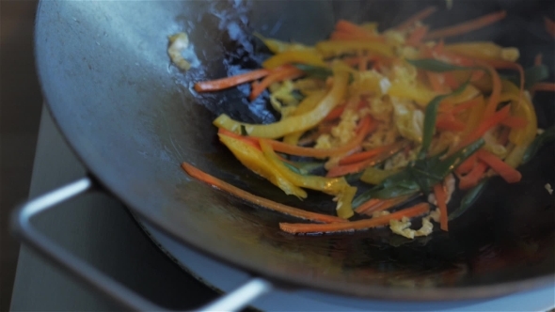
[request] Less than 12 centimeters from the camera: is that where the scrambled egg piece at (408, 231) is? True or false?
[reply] False
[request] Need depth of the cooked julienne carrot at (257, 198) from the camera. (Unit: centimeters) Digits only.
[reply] 28.5
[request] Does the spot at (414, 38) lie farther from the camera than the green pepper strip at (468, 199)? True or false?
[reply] True
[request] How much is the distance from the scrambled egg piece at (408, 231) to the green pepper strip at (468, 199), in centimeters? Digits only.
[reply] 3.6
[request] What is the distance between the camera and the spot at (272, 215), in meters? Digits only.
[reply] 0.284
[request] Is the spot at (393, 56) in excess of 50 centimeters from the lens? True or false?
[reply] False
